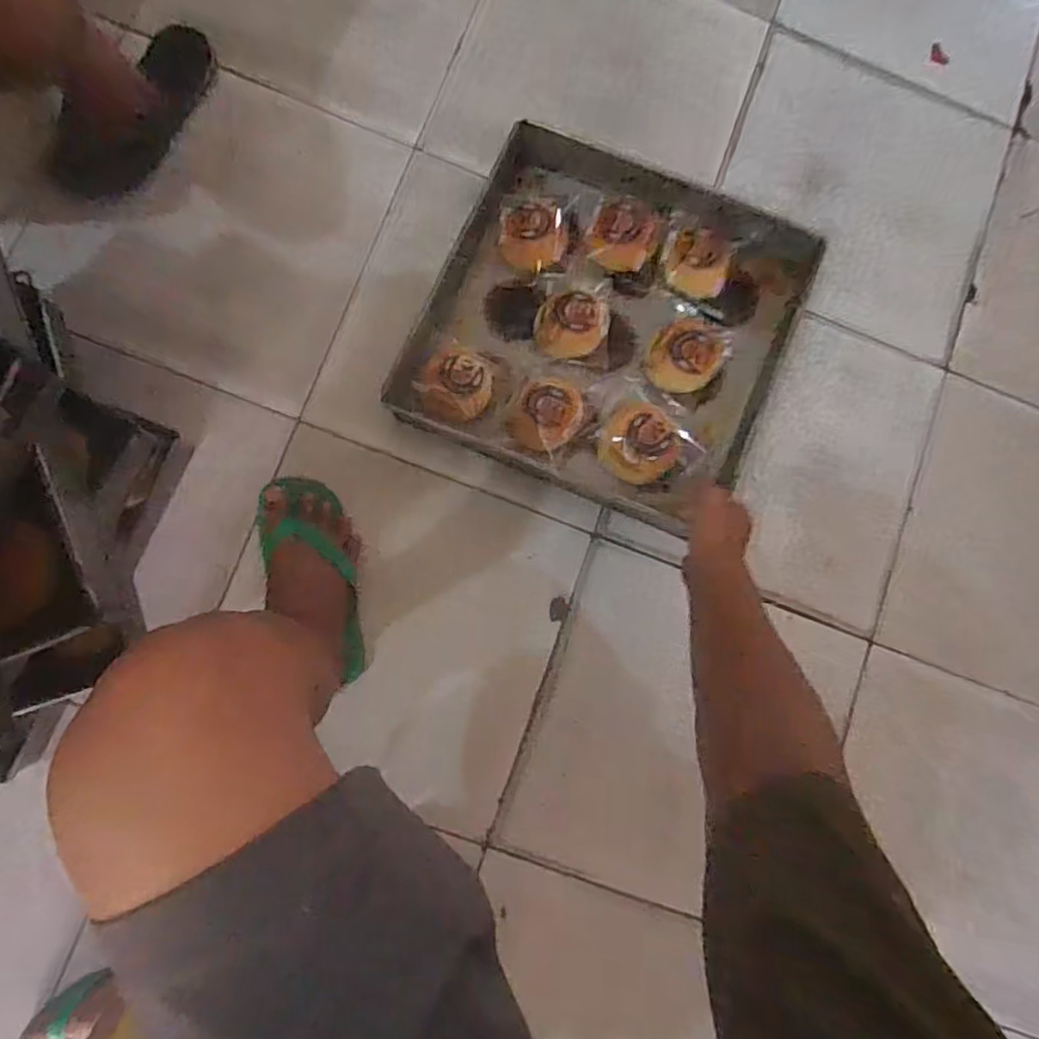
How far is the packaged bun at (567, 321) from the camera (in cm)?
79.9
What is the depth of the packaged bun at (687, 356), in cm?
78.9
